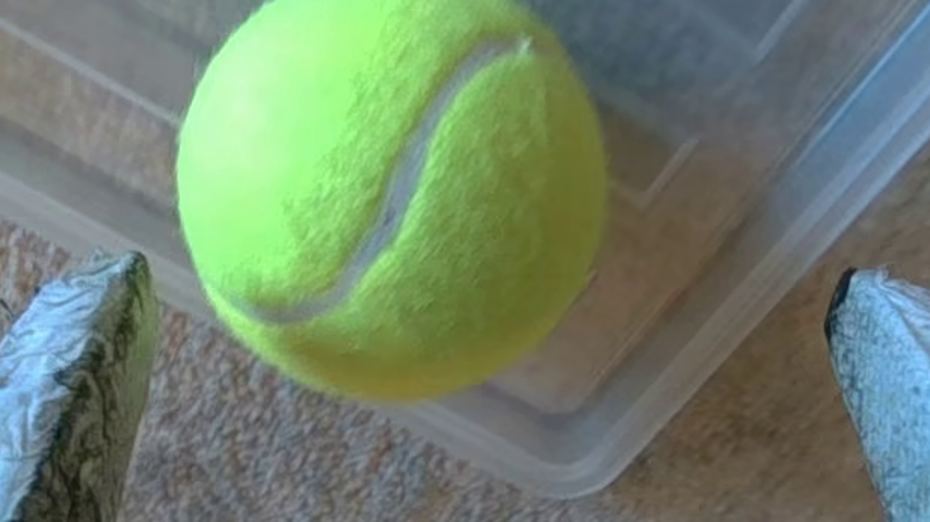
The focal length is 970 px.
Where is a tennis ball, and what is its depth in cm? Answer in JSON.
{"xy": [391, 142], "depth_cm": 11.9}
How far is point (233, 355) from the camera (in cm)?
21.0
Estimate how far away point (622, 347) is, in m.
0.194
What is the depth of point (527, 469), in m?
0.201
